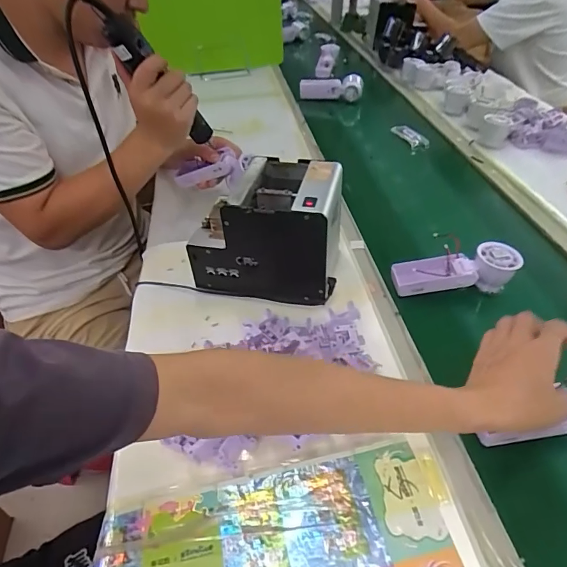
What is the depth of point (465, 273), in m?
0.566
